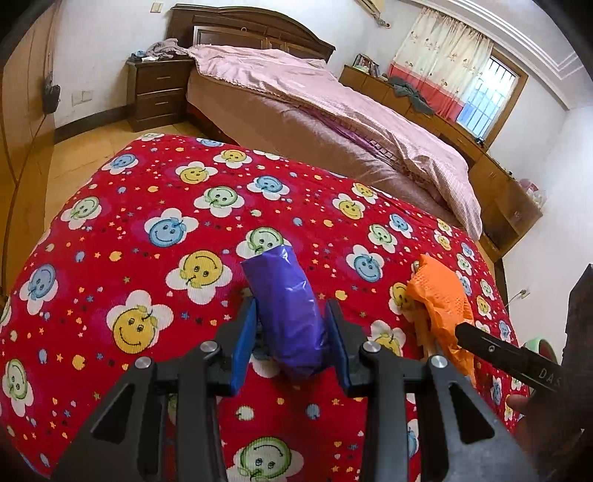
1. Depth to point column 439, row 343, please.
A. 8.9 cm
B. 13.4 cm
B. 13.4 cm
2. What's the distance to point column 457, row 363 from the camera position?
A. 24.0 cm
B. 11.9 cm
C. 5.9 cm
B. 11.9 cm
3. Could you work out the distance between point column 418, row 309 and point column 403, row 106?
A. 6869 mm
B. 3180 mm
B. 3180 mm
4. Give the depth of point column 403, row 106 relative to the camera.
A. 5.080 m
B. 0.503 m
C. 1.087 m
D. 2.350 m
D. 2.350 m
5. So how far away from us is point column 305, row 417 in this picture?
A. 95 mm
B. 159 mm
A. 95 mm
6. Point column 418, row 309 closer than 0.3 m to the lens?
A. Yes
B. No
A. Yes
